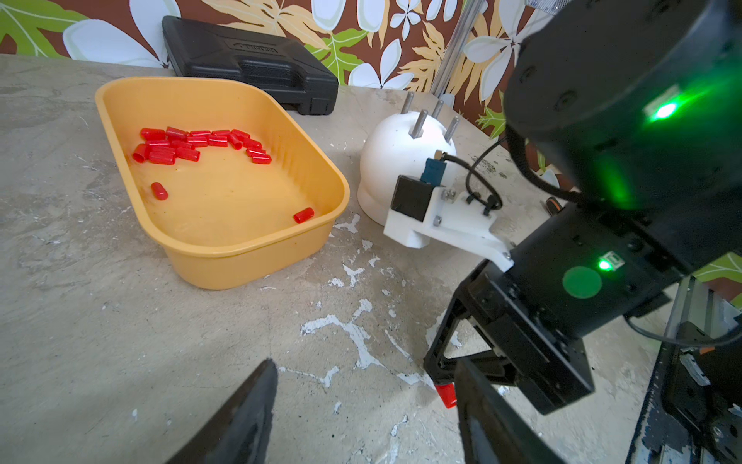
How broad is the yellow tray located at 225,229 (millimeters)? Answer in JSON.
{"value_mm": 170}
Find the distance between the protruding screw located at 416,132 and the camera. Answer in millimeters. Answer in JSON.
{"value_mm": 269}
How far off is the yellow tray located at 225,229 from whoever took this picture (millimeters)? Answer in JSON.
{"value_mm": 255}
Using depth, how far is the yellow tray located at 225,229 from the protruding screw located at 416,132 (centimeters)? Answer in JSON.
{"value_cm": 21.2}
